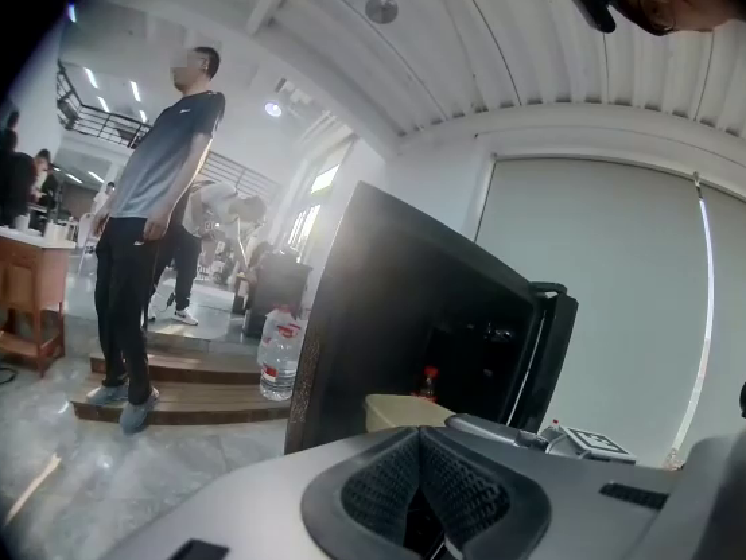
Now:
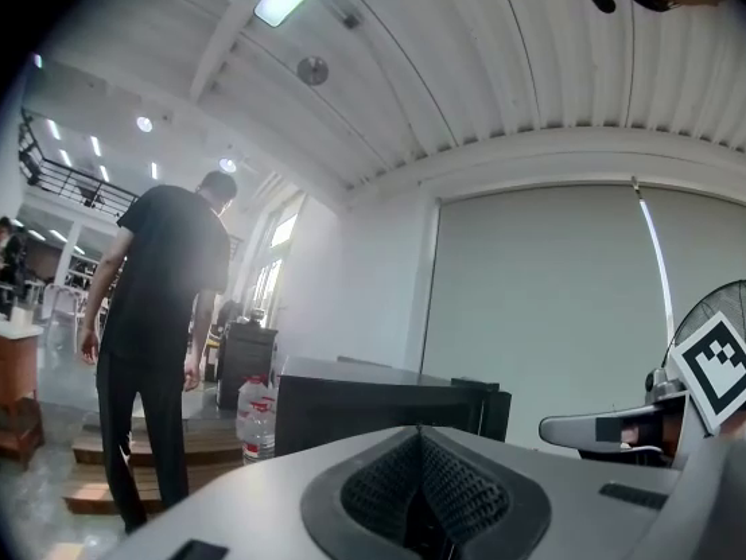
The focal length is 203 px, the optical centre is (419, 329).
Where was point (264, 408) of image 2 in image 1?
[289, 334]
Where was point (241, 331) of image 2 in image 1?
[275, 264]
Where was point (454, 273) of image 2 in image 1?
[502, 231]
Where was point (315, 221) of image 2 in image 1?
[361, 167]
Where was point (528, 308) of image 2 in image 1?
[574, 277]
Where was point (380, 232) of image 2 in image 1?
[429, 180]
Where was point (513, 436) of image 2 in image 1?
hidden
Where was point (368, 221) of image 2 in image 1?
[417, 169]
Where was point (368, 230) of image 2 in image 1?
[417, 177]
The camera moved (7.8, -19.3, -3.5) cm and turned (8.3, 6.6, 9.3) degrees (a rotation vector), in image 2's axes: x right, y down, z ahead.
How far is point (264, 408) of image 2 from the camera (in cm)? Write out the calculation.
Match in image 1: (289, 334)
Lens distortion: too large to triangulate
Depth by eye ≈ 121.4 cm
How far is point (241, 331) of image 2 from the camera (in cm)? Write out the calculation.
Match in image 1: (275, 264)
Lens distortion: too large to triangulate
Depth by eye ≈ 171.8 cm
